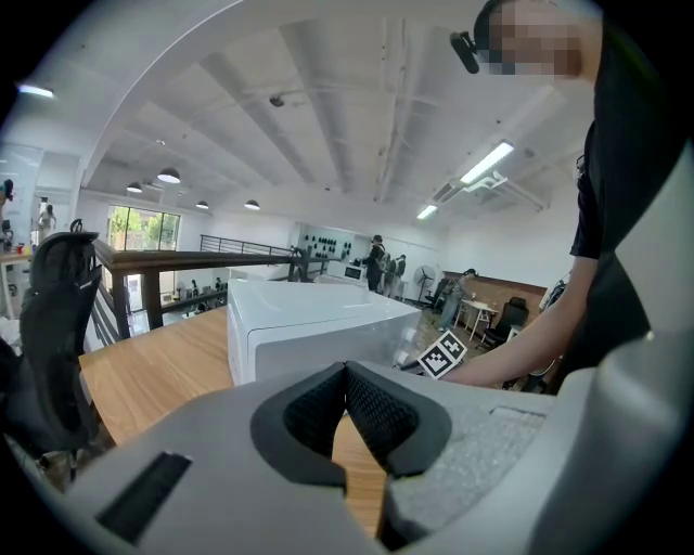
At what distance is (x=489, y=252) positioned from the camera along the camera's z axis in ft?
10.644

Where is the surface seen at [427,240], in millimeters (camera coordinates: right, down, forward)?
(2769, -1355, 5164)

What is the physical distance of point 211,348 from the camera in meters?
0.439

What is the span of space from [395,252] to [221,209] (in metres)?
6.852

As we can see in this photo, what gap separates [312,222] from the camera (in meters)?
5.443

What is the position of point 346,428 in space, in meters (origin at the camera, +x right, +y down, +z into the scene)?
(0.001, 0.346, 0.304)

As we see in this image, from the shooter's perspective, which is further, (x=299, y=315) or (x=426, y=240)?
(x=426, y=240)

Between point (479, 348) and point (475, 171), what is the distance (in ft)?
10.417

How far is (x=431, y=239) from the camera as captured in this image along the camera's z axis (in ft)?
16.900

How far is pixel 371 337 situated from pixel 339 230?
544.5 centimetres

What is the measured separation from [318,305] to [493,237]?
15.485ft

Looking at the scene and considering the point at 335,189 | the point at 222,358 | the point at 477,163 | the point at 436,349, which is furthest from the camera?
the point at 335,189

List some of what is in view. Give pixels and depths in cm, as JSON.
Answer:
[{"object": "microwave", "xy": [316, 322], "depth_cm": 25.2}]

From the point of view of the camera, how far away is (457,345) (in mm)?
310

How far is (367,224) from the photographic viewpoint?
532.8cm

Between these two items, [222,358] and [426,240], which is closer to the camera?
[222,358]

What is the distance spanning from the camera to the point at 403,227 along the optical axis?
17.100 ft

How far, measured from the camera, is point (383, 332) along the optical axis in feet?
1.129
